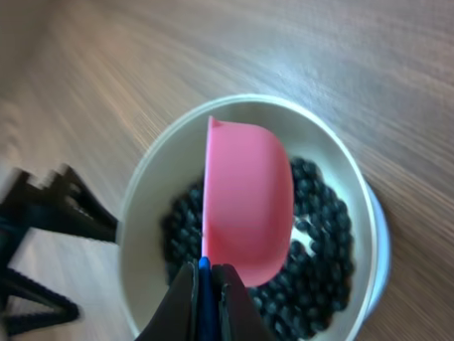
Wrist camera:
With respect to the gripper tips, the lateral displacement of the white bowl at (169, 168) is three centimetres to the left.
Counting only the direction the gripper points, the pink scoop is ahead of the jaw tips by four centimetres.
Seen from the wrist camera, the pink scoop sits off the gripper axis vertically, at one centimetre up.
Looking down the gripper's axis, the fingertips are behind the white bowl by fourteen centimetres.
